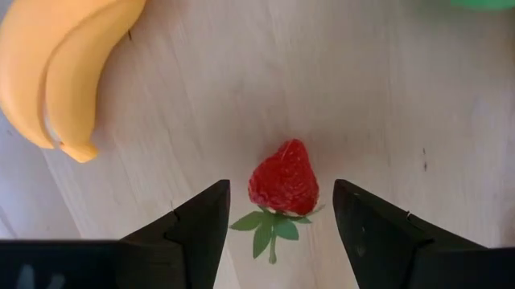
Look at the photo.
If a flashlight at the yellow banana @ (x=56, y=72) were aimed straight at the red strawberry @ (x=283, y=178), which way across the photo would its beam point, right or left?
right

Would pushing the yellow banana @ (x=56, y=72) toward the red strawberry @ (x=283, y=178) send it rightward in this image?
yes

